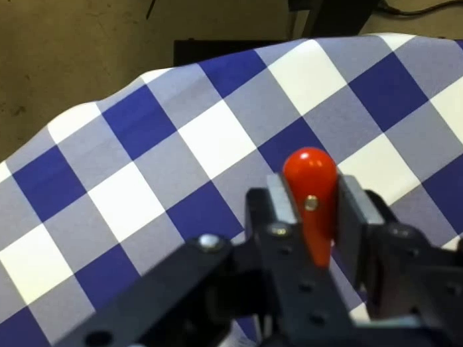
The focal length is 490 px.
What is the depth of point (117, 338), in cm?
8.8
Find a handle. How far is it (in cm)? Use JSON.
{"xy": [312, 180], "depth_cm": 16.5}
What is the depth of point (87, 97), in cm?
116.4
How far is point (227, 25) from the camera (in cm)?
114.6
